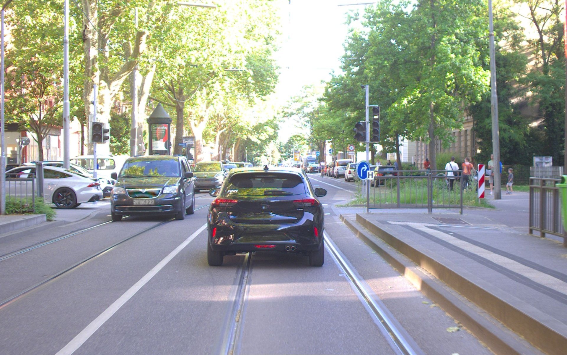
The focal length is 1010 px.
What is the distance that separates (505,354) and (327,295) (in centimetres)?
416

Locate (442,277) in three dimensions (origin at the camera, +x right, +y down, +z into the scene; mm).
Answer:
(1920, 1225, 12079)

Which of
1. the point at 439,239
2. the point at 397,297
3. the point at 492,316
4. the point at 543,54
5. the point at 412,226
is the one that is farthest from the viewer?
the point at 543,54

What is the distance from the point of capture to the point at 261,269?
14.4 metres

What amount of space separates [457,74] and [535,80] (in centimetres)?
795

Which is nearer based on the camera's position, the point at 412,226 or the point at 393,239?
the point at 393,239

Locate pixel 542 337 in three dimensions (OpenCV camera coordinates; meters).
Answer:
(1.92, 1.19, 7.46)

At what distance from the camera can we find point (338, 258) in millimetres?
16015

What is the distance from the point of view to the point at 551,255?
43.2 ft

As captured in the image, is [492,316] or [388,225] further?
[388,225]

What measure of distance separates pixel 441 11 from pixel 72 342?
42.6 m

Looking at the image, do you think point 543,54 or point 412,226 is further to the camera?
point 543,54

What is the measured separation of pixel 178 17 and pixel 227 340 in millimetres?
38669

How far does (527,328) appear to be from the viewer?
7.89 meters

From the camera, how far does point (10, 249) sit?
57.1 feet

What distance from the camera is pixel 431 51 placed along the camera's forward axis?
5196 centimetres

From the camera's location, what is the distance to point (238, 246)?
13.9m

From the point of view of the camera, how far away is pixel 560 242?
1565 cm

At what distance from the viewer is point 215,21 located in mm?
45092

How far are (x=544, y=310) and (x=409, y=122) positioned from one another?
43.7 metres

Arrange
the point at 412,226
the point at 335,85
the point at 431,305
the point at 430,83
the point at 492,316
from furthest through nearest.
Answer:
the point at 335,85
the point at 430,83
the point at 412,226
the point at 431,305
the point at 492,316

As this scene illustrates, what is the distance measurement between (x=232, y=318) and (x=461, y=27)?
132ft

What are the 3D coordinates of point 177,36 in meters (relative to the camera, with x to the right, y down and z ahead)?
(-4.70, -6.12, 45.51)
